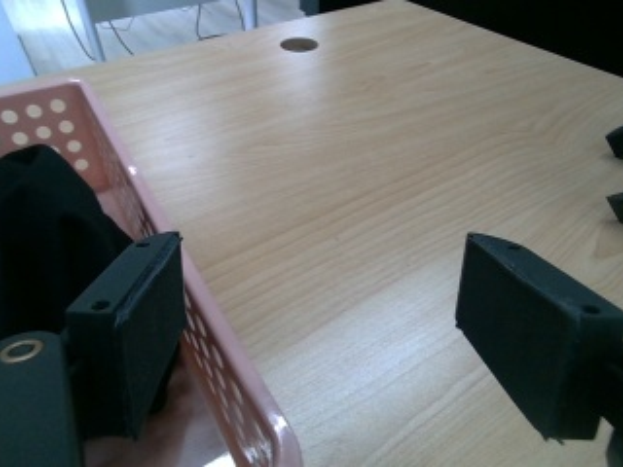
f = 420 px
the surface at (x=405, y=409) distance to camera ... 8.3 in
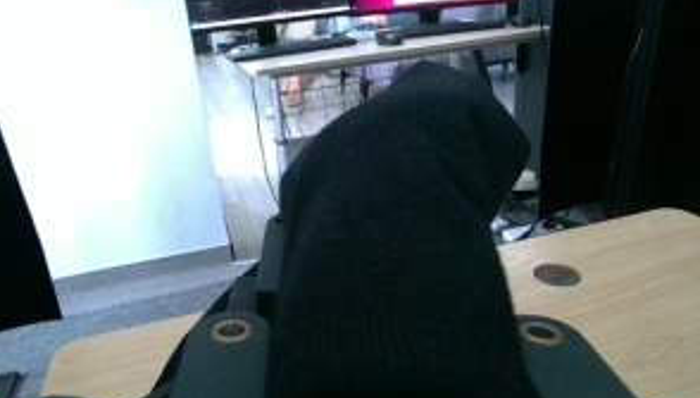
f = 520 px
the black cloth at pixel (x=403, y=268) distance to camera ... 2.7 in
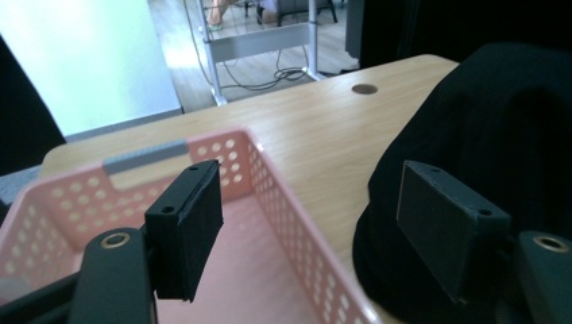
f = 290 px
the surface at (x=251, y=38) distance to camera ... 76.4 in
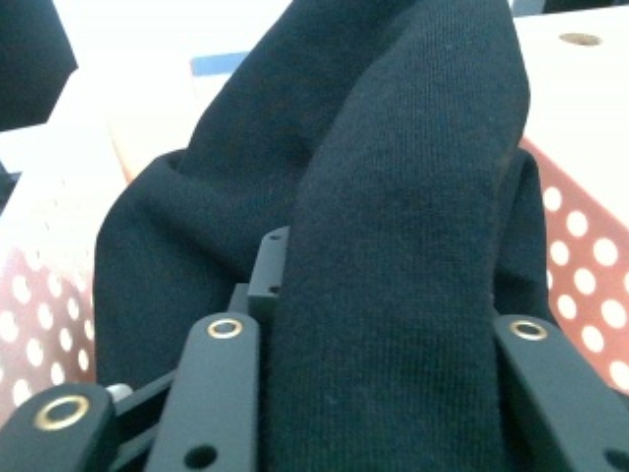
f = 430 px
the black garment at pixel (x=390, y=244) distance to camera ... 2.7 in
